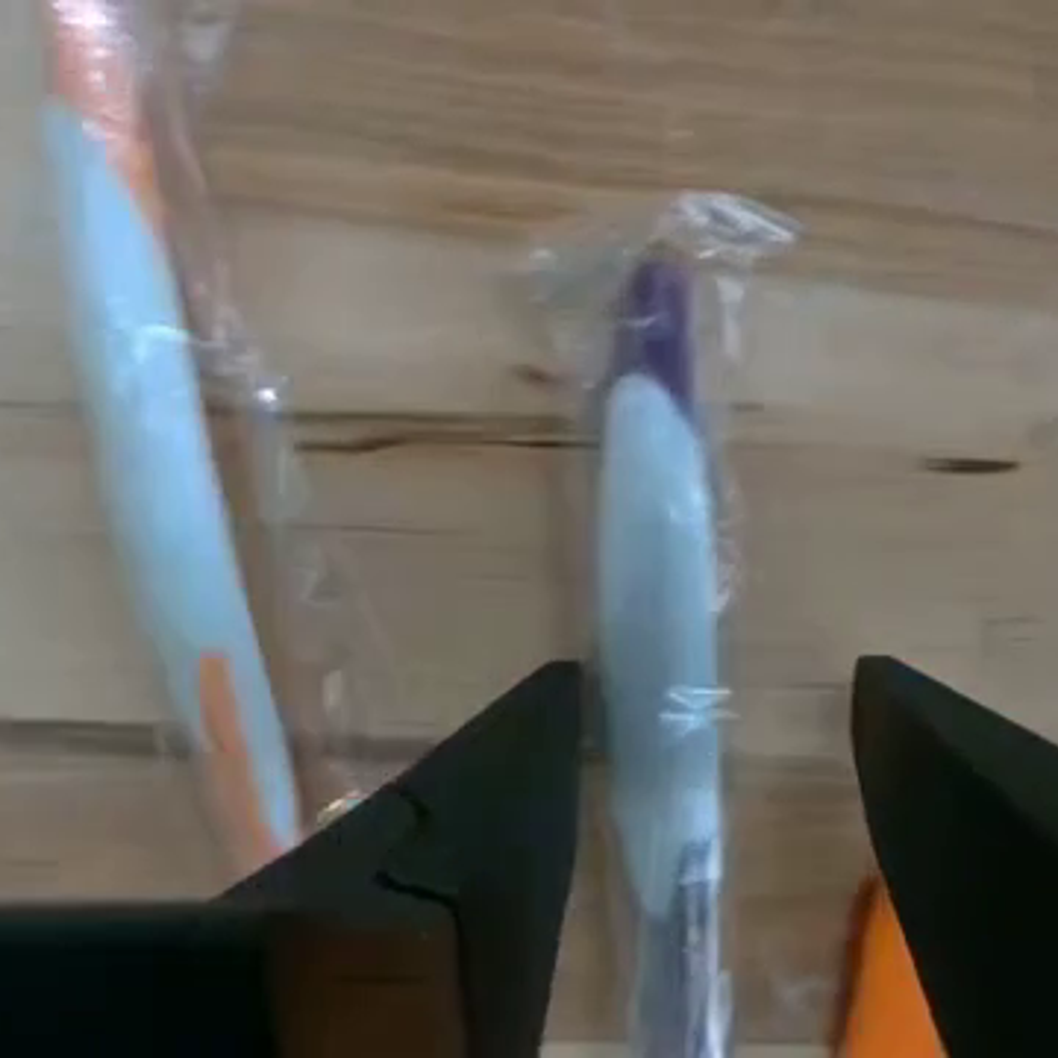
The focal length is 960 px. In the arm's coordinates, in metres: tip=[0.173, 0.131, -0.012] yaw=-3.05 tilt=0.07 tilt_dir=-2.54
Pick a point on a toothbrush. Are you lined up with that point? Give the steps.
Toothbrush: pixel (659, 677)
Where the gripper would land: (734, 688)
Error right in the picture ≈ -0.009 m
Error up in the picture ≈ 0.004 m
Picture right, in the arm's axes = (cos(yaw), sin(yaw)) = (cos(-3.05), sin(-3.05)) = (-0.996, -0.091)
Picture up, in the arm's axes = (-sin(yaw), cos(yaw)) = (0.091, -0.996)
Move = error right · picture right + error up · picture up = -0.009 · (-0.996, -0.091) + 0.004 · (0.091, -0.996) = (0.009, -0.003) m
New position = tip + move = (0.173, 0.131) + (0.009, -0.003) = (0.182, 0.128) m
Distance to move = √(0.009² + (-0.003)²) = 0.009 m
Lined up (within 0.02 m)? 0.009 < 0.02, so yes
